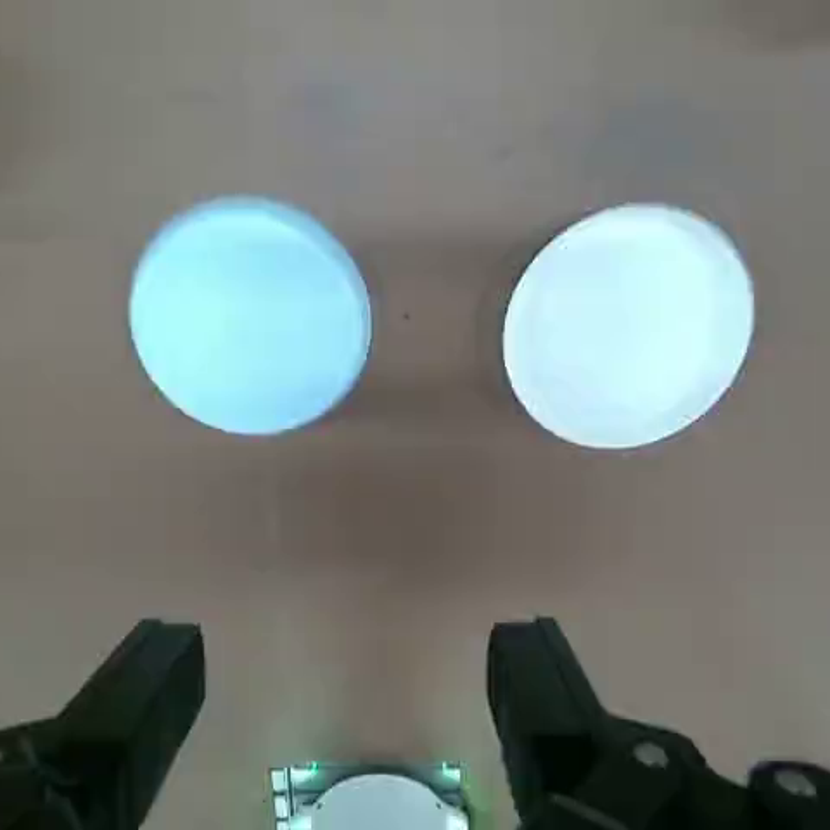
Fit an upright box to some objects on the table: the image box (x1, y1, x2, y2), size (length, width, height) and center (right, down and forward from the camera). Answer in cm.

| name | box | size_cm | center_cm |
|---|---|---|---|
| white ball | [130, 197, 372, 434] | [16.7, 16.3, 5.5] | [-11.8, -6.9, 47.9] |
| white ball | [503, 204, 754, 448] | [17.6, 17.4, 2.7] | [15.5, -6.2, 50.6] |

